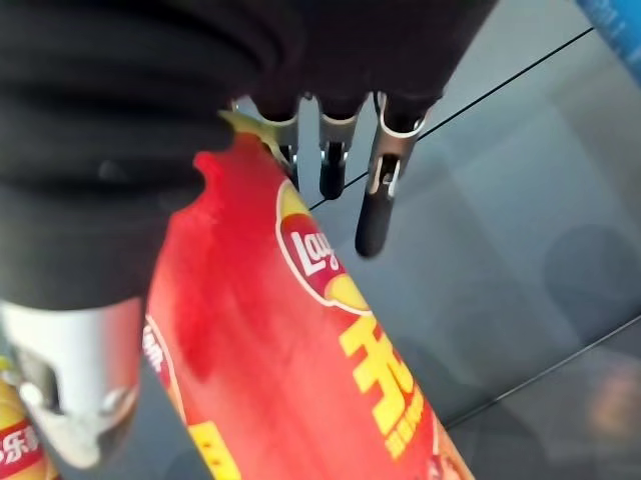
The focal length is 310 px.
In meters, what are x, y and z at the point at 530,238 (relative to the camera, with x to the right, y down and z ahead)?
(0.208, -0.016, 0.293)

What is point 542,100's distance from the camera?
0.291m

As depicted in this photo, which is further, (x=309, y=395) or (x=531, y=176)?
(x=531, y=176)

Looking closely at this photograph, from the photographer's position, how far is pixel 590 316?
11.26 inches

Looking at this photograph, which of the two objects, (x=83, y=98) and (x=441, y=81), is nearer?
(x=83, y=98)

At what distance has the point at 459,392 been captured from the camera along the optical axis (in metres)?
0.303

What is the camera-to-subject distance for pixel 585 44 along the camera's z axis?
0.938 feet

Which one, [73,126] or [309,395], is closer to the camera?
[73,126]

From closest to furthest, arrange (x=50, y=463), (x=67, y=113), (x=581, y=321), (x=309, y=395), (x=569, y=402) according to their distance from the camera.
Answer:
(x=67, y=113), (x=309, y=395), (x=50, y=463), (x=569, y=402), (x=581, y=321)

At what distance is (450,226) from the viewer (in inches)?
11.91

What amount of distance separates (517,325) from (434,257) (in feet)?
0.318

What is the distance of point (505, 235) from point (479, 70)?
15.7 cm

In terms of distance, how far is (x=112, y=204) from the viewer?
49mm

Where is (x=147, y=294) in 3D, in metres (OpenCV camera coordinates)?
(-0.032, 0.008, 0.065)

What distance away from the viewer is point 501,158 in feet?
0.971

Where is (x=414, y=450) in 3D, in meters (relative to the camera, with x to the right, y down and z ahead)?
(0.029, 0.053, 0.086)

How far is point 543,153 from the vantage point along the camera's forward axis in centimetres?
29.2

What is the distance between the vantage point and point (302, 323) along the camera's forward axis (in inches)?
3.33

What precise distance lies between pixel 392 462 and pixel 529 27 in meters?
0.386

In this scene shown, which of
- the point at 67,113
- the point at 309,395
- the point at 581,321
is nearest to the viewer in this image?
the point at 67,113

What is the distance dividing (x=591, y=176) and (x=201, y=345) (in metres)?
0.364

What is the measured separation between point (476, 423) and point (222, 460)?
288mm
